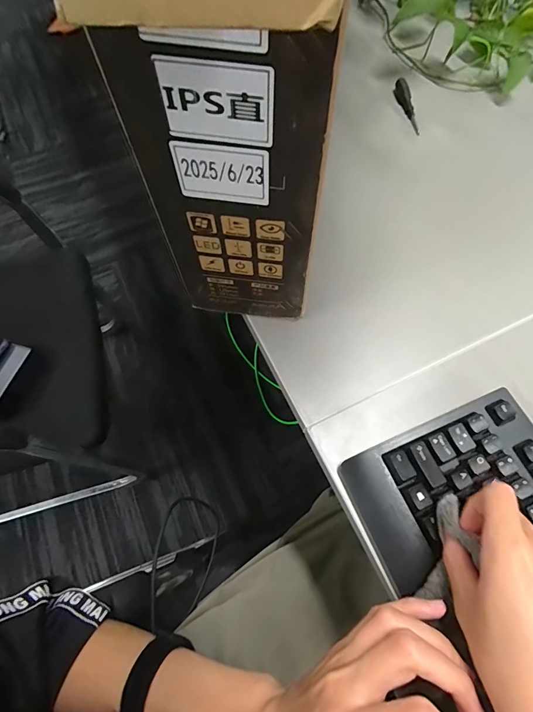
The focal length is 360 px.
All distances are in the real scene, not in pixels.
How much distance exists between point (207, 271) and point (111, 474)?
2.877ft

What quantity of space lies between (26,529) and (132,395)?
0.45 metres

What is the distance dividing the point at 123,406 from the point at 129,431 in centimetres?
8.8

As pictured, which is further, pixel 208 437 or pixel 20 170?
pixel 20 170

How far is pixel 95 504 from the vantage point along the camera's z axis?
1004 millimetres

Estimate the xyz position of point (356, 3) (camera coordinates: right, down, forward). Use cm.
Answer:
(16.3, -63.7, 64.9)

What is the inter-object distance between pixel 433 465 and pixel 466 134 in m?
0.49

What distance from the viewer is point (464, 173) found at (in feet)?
1.68

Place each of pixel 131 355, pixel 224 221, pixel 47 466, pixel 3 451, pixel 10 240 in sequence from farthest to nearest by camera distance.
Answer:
pixel 10 240 > pixel 131 355 > pixel 47 466 > pixel 3 451 > pixel 224 221

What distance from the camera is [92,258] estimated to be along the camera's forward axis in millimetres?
1397

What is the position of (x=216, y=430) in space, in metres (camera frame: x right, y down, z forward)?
(-0.153, 0.226, 1.092)

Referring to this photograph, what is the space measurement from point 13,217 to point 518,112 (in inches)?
77.23

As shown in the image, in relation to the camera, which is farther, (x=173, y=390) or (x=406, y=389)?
(x=173, y=390)

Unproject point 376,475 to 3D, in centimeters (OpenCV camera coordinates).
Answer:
(9.3, 10.1, 30.3)

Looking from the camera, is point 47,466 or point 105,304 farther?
point 105,304

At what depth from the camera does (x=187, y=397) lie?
3.805 ft

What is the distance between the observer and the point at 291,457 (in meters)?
1.05

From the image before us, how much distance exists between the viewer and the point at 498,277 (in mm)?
466

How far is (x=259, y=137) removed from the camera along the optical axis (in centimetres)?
19.8

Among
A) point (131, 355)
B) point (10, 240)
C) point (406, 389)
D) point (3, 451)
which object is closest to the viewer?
point (406, 389)

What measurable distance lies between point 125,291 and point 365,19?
3.460 feet

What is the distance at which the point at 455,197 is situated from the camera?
0.51m

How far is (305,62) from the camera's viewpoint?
165mm
